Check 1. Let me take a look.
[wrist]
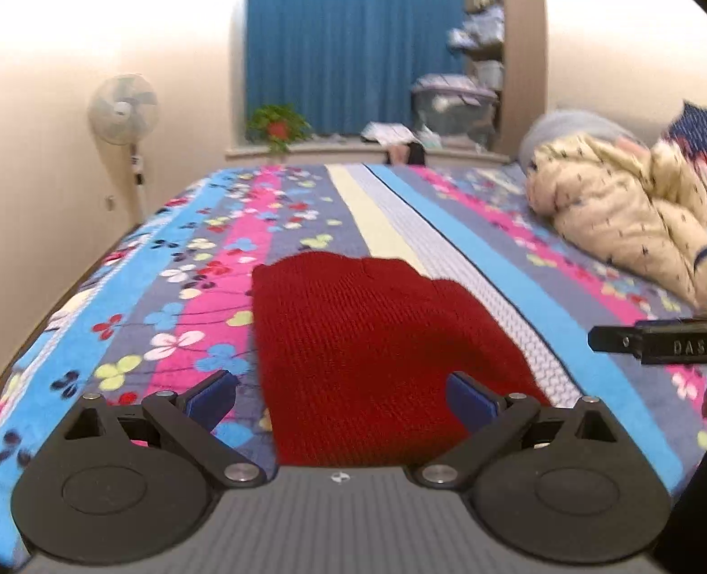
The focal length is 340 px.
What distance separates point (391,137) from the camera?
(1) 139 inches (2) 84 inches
2
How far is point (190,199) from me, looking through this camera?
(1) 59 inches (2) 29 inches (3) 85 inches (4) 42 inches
4
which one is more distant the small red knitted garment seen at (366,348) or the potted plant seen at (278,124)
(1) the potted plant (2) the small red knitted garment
1
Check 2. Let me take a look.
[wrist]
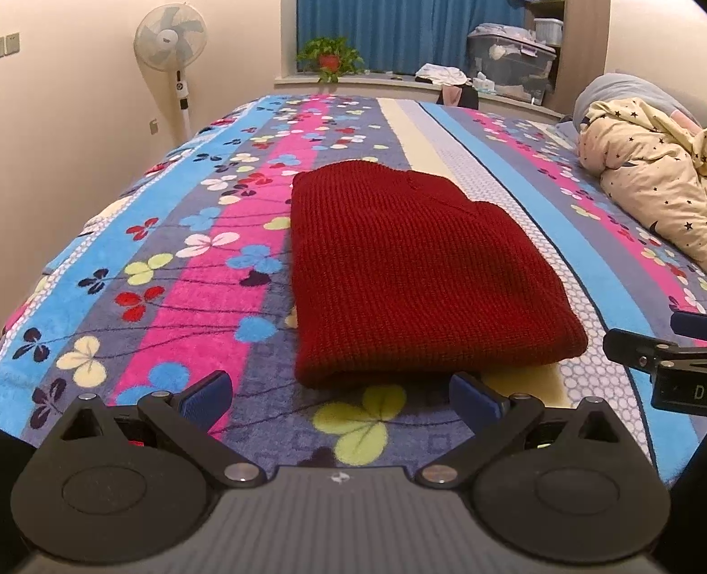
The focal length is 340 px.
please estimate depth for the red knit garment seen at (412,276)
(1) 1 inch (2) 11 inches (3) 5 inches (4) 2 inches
2
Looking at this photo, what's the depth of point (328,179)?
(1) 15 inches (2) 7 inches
1
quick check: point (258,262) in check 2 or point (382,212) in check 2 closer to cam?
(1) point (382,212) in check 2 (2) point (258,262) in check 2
1
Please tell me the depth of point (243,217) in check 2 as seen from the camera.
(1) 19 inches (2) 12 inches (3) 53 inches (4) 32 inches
1
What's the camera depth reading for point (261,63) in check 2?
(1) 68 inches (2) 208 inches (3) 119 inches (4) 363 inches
1
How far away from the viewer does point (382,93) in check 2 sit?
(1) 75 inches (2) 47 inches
1
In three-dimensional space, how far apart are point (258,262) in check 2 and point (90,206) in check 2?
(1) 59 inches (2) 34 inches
1
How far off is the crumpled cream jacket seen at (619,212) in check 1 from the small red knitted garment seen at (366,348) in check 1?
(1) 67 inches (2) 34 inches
2
